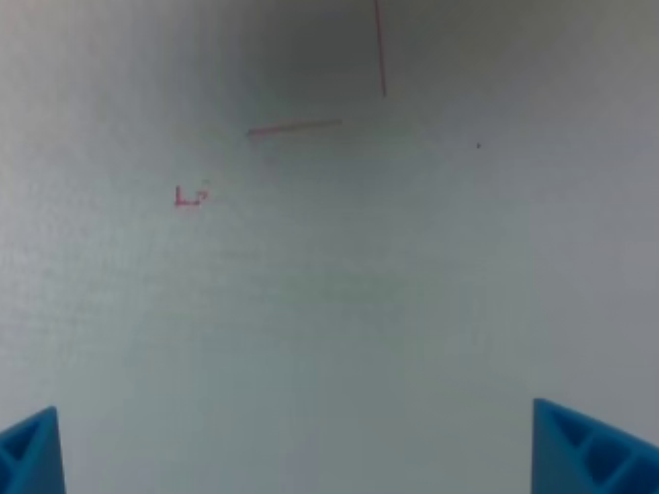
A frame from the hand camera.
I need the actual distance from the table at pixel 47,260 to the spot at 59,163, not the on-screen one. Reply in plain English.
My estimate is 4.1 centimeters.
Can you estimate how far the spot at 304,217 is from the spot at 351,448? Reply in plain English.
It comes to 10.7 centimeters.
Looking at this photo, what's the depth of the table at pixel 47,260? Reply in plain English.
Estimated at 47.0 centimeters.
